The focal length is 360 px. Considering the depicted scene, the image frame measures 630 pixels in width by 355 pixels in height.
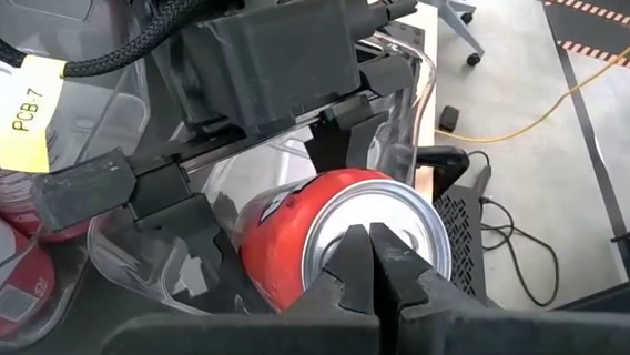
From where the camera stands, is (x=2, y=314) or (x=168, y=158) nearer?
(x=168, y=158)

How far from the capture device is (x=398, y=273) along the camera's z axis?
73 mm

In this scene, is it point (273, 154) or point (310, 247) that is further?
point (273, 154)

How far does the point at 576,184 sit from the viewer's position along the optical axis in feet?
5.143

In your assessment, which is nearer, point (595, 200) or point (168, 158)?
point (168, 158)

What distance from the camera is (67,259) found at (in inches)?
10.53

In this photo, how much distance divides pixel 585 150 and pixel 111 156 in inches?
82.93

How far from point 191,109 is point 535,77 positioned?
227.1cm

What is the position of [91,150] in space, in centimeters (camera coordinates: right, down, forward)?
(-19.3, -2.3, 31.4)

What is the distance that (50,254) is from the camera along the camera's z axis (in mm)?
266

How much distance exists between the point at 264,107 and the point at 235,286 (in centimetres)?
9.8

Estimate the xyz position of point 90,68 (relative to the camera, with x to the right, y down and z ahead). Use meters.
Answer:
(-0.081, -0.039, 0.130)

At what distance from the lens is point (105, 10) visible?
28.9 centimetres

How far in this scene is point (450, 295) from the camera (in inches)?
2.52

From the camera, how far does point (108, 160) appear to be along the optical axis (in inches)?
5.26

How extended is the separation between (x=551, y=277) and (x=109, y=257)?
147.4 centimetres

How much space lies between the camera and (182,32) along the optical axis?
141 millimetres
